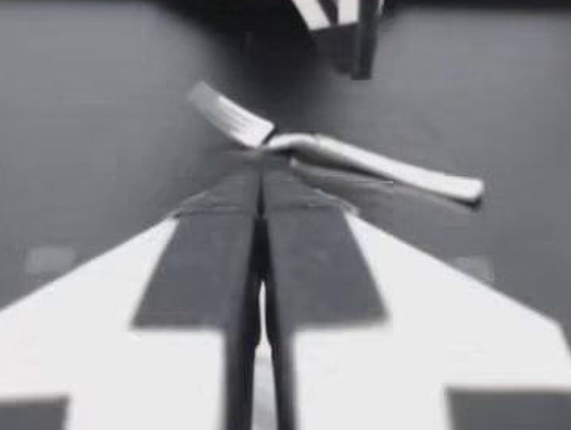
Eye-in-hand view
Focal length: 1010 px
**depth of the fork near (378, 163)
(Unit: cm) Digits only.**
56.6

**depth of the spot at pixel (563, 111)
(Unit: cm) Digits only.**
61.7

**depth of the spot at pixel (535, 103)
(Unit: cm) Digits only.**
62.4

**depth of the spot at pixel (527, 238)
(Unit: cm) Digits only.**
52.1

